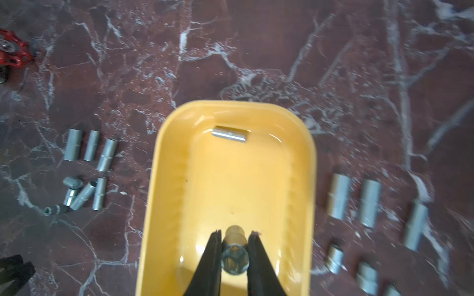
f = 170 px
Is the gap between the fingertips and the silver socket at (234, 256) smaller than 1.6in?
yes
